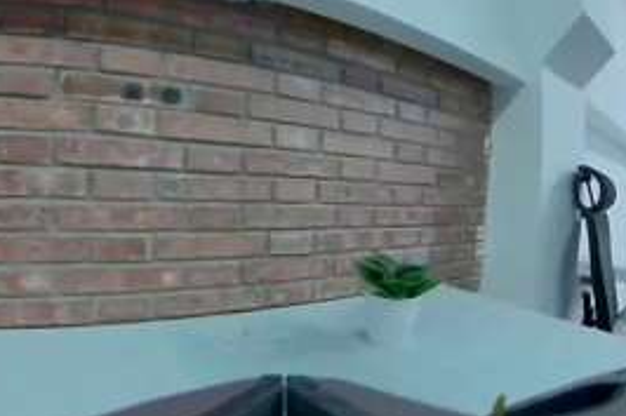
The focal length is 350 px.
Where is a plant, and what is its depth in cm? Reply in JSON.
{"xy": [387, 278], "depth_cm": 59.6}
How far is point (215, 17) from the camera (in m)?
0.665
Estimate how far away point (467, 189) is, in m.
1.077
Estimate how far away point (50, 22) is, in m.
0.525
